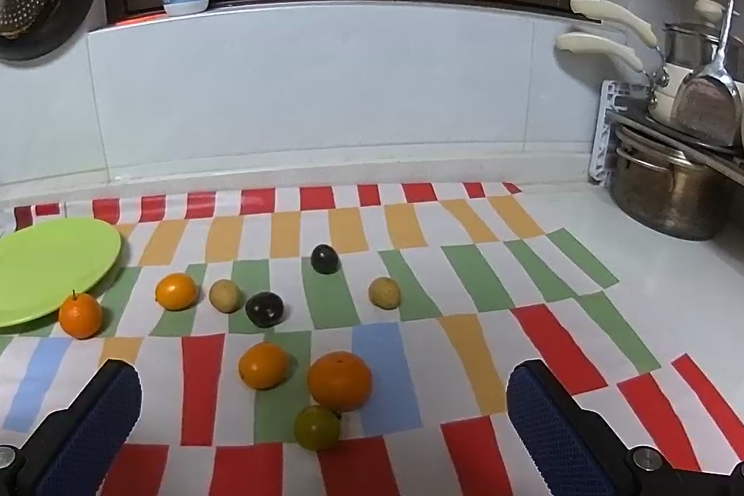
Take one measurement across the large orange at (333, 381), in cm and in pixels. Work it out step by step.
Actual size: about 4.1 cm
Endpoints: (306, 381), (371, 381)
Apparent size = 371 - 306 = 65 px
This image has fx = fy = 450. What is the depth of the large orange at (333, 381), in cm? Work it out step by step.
Distance from the camera = focal length * actual size / apparent size = 450 * 4.1 / 65 = 28.4 cm
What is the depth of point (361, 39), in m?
0.51
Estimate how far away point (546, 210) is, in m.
0.52
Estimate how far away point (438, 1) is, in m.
0.55
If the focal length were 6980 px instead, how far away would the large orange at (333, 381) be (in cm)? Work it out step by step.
Distance from the camera = focal length * actual size / apparent size = 6980 * 4.1 / 65 = 440.3 cm
